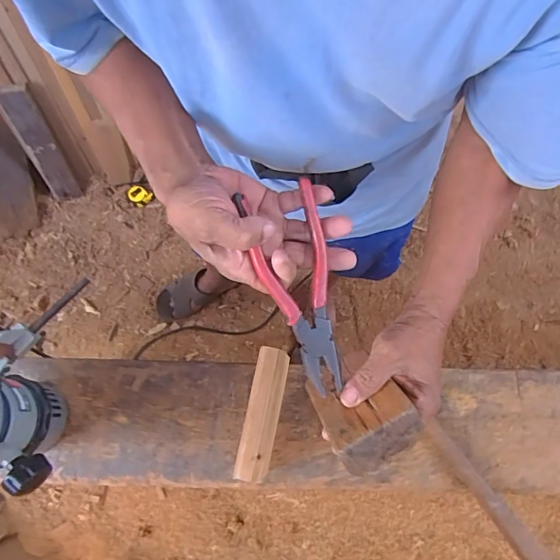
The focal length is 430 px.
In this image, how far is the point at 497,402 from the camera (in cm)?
63.4

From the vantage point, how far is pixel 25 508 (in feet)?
3.554

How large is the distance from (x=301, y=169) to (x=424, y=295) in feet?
0.589

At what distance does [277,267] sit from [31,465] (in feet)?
1.327

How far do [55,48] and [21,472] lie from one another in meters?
0.459

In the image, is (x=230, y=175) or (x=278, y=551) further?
(x=278, y=551)

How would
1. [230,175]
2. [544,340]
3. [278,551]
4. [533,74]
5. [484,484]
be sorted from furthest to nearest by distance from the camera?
1. [544,340]
2. [278,551]
3. [484,484]
4. [230,175]
5. [533,74]

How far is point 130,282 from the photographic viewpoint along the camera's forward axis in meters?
1.380

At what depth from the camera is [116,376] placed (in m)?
0.686

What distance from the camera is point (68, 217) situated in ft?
4.768

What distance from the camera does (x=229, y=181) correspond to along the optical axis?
0.387 m

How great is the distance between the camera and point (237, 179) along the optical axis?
39.4 centimetres

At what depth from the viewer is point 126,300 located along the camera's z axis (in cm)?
136.2

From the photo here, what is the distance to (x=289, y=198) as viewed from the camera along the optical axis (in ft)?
1.302

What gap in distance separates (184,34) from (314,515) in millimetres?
932

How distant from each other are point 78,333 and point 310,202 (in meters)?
1.141

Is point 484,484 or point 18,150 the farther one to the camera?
point 18,150

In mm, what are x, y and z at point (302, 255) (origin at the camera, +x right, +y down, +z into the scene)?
(21, -23, 402)

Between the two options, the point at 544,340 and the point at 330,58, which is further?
the point at 544,340

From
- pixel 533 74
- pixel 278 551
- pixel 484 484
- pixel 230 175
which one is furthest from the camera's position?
pixel 278 551

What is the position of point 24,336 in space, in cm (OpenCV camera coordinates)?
(-29.2, 6.4, 50.9)

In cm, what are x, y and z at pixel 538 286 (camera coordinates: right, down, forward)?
(79.6, 1.9, 130.5)

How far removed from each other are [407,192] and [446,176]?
0.543ft
